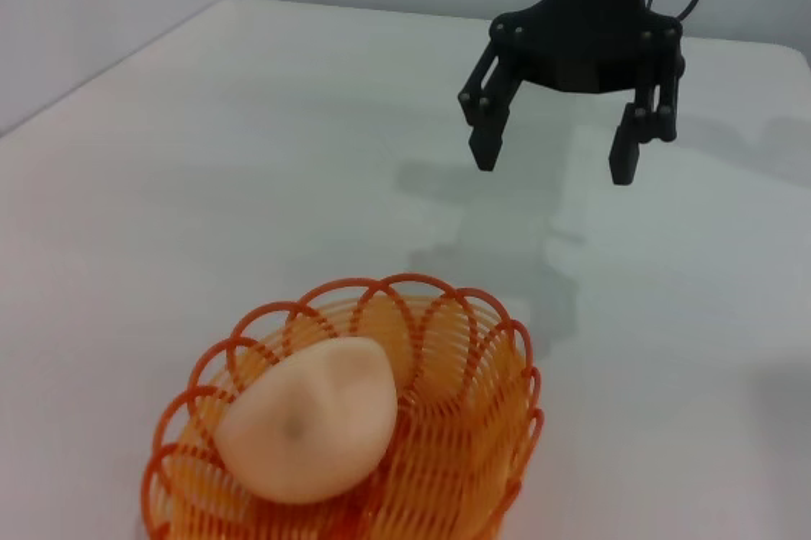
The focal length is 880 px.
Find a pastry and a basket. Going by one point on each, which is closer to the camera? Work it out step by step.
Pastry: pixel (308, 419), depth ≈ 31.8 cm
Basket: pixel (477, 426), depth ≈ 36.5 cm
Comparison: 31.8 < 36.5
Answer: pastry
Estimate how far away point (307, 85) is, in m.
0.720
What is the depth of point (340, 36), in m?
0.834
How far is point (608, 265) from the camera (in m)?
0.499
